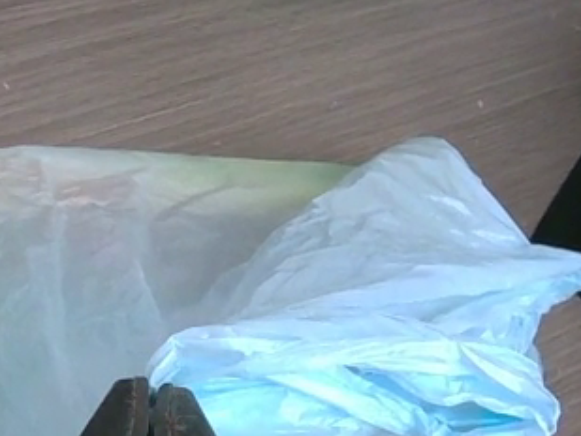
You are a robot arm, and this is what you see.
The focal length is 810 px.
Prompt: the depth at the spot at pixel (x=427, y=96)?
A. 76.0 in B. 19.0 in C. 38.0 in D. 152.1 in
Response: B.

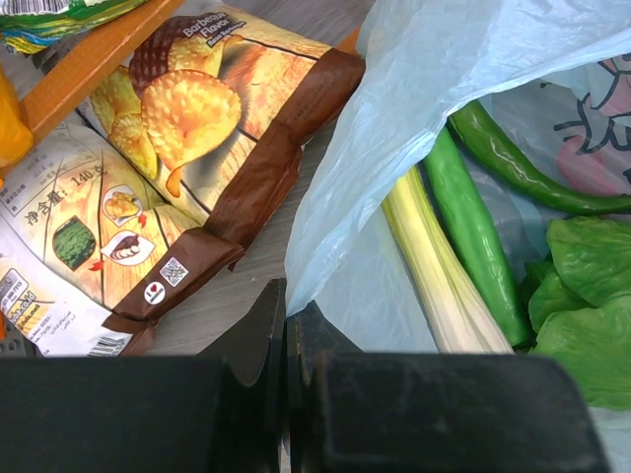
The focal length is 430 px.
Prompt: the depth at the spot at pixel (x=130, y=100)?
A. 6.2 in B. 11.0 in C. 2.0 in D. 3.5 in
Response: B.

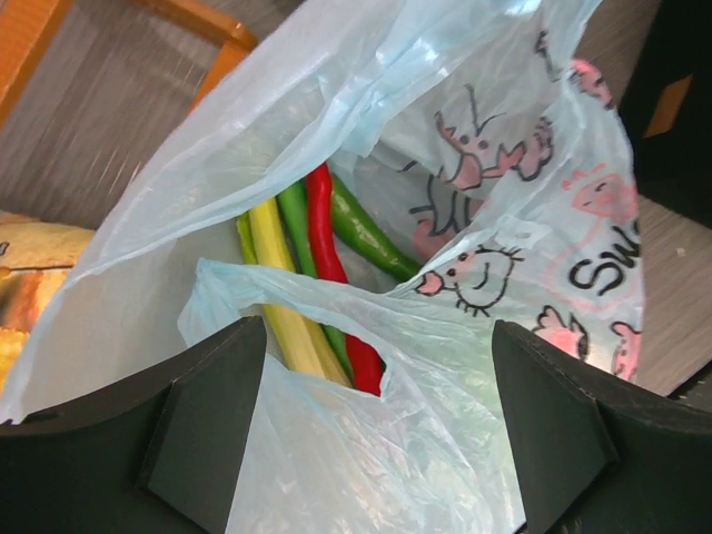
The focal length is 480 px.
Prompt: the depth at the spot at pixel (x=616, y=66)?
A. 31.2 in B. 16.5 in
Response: B.

